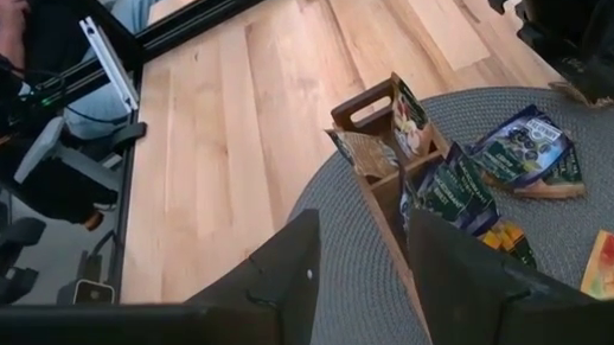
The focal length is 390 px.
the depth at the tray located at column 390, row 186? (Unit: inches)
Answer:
Measured from the camera, the tray located at column 390, row 186 is 12.1 inches away.
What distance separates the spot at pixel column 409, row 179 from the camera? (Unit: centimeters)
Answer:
Measured from the camera, the spot at pixel column 409, row 179 is 28.4 centimeters away.
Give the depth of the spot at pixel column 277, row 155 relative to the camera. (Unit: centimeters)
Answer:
The spot at pixel column 277, row 155 has a depth from the camera of 43.8 centimeters.
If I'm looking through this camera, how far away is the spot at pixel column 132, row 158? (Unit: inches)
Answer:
The spot at pixel column 132, row 158 has a depth from the camera of 21.8 inches.
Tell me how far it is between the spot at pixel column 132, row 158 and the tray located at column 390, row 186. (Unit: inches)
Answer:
The distance of the spot at pixel column 132, row 158 from the tray located at column 390, row 186 is about 15.7 inches.
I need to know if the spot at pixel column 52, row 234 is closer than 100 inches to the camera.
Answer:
Yes
